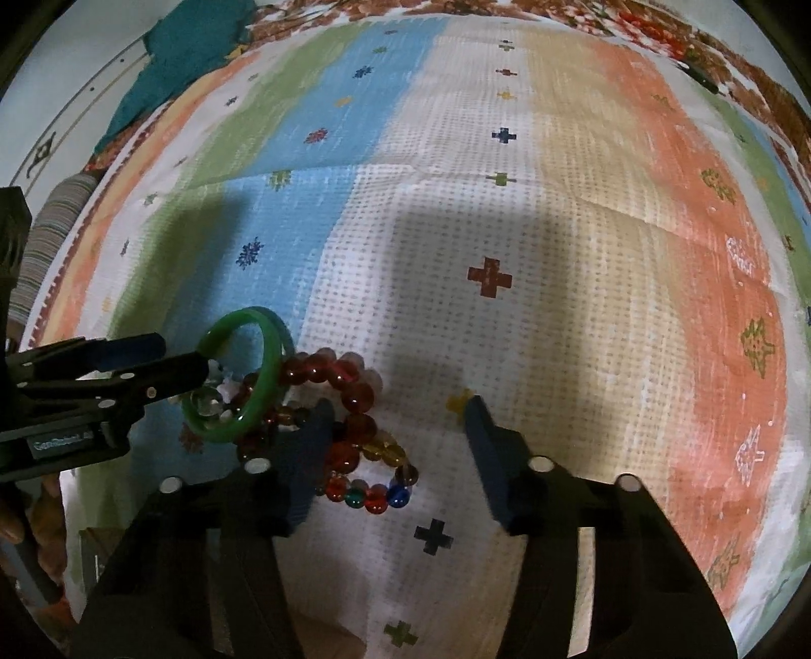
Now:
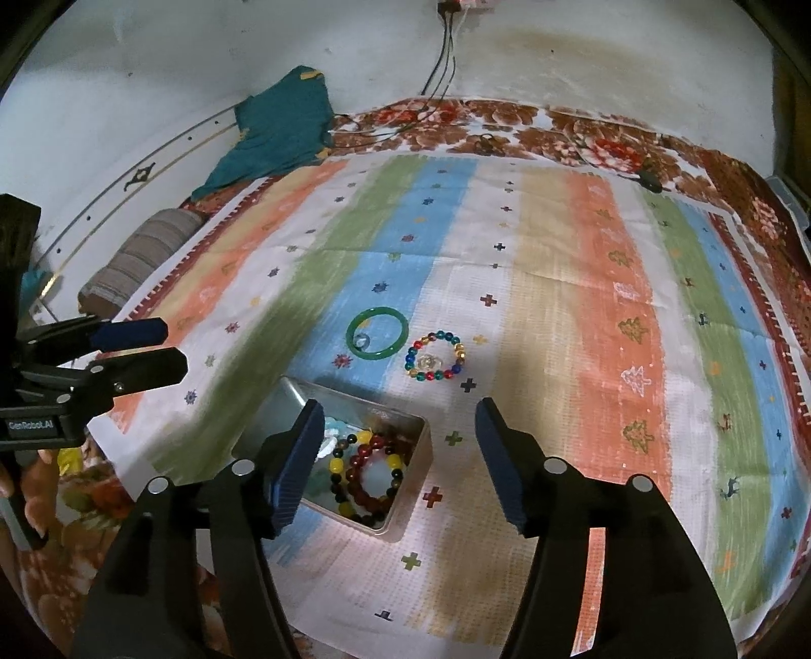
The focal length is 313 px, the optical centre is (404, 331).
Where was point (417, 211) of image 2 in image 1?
[341, 90]
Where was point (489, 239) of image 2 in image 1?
[480, 121]
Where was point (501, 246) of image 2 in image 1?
[506, 134]
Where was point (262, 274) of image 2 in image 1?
[117, 253]
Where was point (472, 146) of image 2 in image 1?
[440, 7]
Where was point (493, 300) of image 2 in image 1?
[502, 275]
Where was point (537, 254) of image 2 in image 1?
[586, 154]
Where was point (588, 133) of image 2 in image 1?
[608, 4]
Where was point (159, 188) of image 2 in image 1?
[60, 159]
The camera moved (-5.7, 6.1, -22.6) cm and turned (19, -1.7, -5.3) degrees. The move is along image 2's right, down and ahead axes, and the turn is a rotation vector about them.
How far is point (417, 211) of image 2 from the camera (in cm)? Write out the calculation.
In image 1: (341, 90)
Lens distortion: too large to triangulate
Depth by eye ~ 51.4 cm
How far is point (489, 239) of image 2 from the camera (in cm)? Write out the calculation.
In image 1: (480, 121)
Lens distortion: too large to triangulate
Depth by eye ~ 43.7 cm
